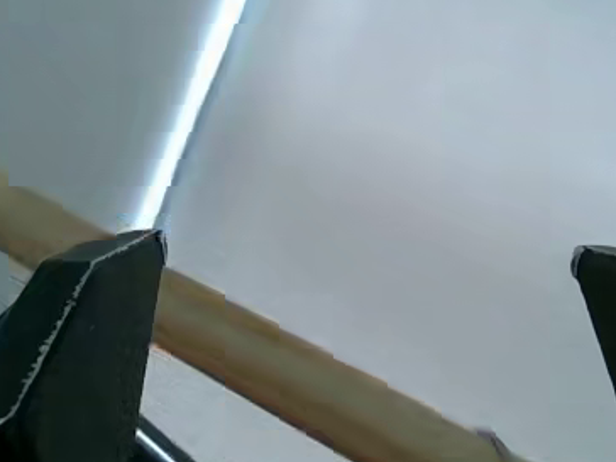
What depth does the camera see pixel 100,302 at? roughly 7.8 cm
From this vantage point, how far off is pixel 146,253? roughly 10.1 cm
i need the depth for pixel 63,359 roughly 6.7 cm
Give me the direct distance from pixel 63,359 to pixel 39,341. roughly 0.3 cm
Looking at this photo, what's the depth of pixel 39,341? roughly 6.6 cm
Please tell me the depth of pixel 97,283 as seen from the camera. roughly 7.7 cm
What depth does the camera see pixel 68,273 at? roughly 7.6 cm
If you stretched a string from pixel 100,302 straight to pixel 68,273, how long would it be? roughly 0.5 cm
